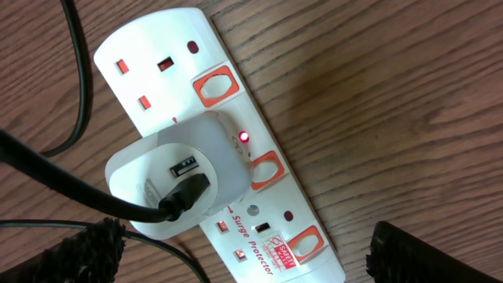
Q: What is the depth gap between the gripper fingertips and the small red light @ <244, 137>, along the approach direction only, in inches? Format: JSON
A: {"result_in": 2.3}
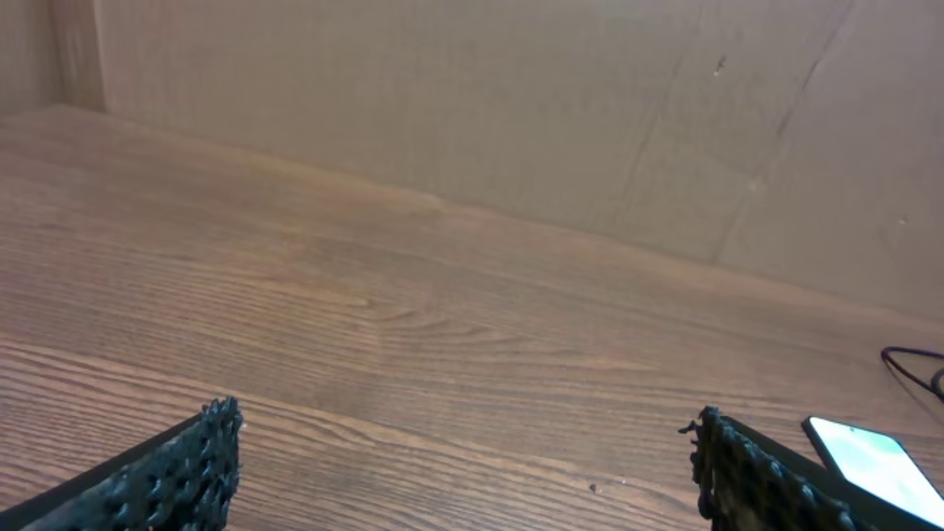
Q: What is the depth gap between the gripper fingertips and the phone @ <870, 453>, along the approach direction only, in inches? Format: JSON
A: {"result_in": 7.4}
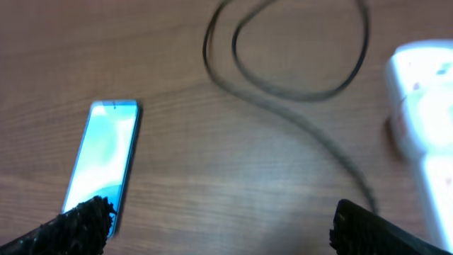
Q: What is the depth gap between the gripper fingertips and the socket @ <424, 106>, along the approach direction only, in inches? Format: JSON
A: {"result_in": 3.8}
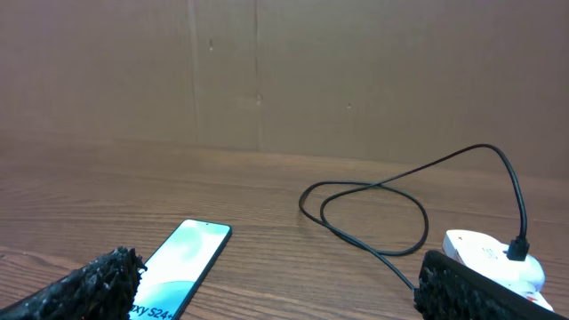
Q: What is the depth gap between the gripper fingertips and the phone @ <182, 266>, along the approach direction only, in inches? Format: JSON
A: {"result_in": 7.2}
